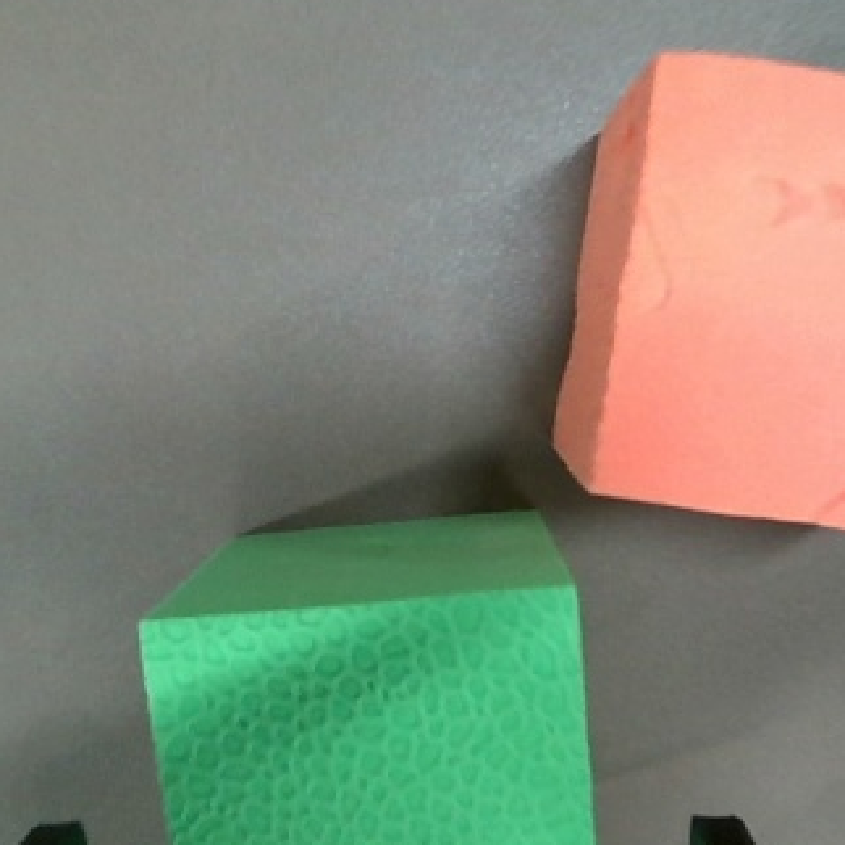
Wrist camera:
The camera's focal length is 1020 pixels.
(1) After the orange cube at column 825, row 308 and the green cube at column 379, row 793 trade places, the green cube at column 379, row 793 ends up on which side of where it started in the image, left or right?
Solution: right
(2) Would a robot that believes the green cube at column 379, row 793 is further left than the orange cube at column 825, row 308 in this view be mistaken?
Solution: no
